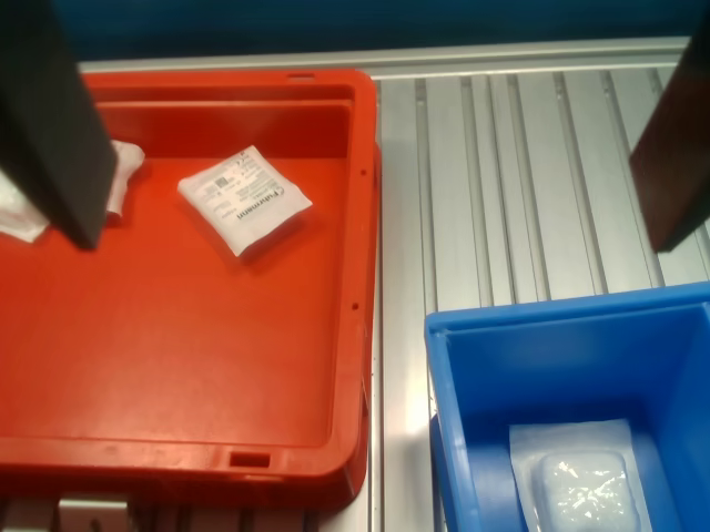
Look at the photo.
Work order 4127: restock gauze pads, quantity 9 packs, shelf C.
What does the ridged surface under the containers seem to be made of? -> Metal, probably aluminium
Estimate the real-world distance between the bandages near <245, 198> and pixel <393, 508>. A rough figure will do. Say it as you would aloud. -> Twenty-four centimetres
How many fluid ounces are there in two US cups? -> 16 fluid ounces
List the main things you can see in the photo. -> Red bin, blue bin, white packets, grooved metal surface, dark gripper fingers
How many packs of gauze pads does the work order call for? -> 9 packs
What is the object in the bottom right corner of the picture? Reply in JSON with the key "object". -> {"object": "blue bin"}
